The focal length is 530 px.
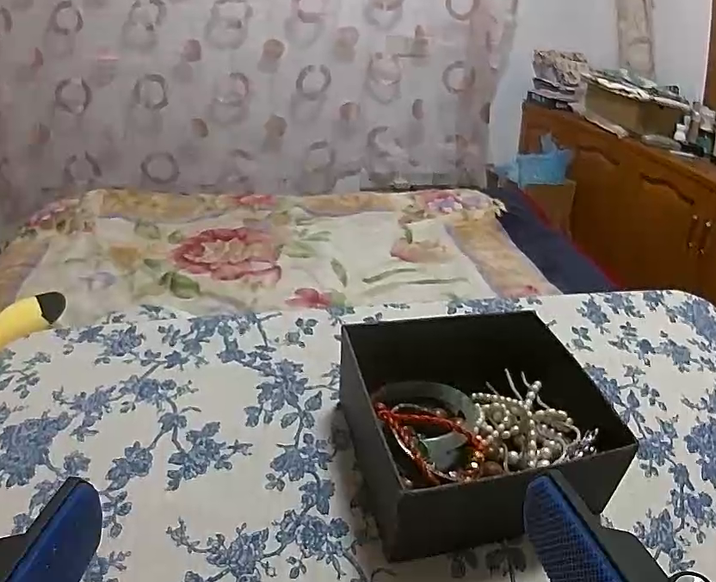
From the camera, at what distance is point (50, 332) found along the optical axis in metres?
0.38

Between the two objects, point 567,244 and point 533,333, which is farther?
point 567,244

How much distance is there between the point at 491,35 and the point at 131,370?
2.20m

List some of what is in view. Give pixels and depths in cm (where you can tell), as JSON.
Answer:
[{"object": "black box", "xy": [487, 519], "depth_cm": 22.7}, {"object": "red string bracelet", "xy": [407, 437]}, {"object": "dark bangle", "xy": [423, 392]}]

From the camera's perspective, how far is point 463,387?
1.119 feet

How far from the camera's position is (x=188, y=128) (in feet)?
6.54

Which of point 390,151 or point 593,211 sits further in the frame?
point 390,151

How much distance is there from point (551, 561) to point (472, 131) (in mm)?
2334

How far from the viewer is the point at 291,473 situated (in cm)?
27.8

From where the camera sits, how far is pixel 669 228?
1492mm

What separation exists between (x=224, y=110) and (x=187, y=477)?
197.1 centimetres

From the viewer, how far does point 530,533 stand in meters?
0.11

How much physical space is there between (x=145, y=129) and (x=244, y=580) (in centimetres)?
206.2

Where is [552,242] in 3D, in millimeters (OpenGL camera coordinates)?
(510, 132, -1325)

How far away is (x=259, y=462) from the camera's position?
284mm

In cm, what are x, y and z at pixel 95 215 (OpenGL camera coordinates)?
(-67.8, 20.6, -125.0)

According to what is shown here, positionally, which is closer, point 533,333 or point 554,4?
point 533,333

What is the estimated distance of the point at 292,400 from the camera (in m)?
0.33
